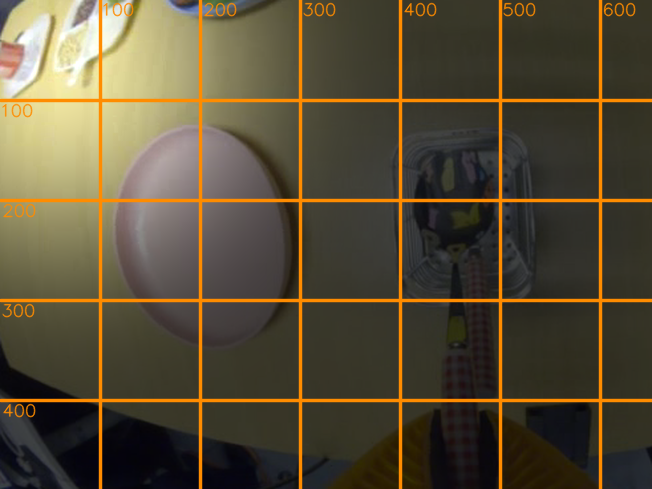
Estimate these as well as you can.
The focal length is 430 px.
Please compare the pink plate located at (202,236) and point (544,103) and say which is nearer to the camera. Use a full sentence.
Weighing the pink plate located at (202,236) against point (544,103) for camera distance, the nearer is point (544,103).

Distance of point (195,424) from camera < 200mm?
no

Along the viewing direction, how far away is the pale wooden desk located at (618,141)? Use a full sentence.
In this image, the depth of the pale wooden desk located at (618,141) is roughly 256mm.

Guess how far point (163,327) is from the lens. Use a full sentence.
The camera sees point (163,327) at a depth of 386mm.

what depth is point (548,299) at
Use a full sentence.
Relative to the camera, point (548,299) sits at a depth of 292mm.

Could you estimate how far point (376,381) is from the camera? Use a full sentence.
As far as I can tell, point (376,381) is 354mm from the camera.

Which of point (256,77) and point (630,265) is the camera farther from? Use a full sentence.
Between point (256,77) and point (630,265), the greater distance from the camera belongs to point (256,77).

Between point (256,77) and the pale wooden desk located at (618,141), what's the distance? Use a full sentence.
Taking depth into account, point (256,77) and the pale wooden desk located at (618,141) are 314mm apart.

